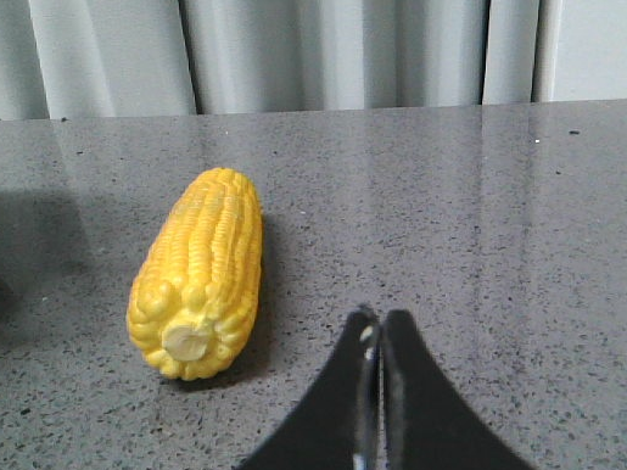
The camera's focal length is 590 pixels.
Is the corn near x=197, y=270 within 4.6 cm of the gripper's line of approach? Answer yes or no. -> no
how far in front of the tool tip is the corn near x=197, y=270, along the approach
Reply in plain English. -> Something like 11.0 cm.
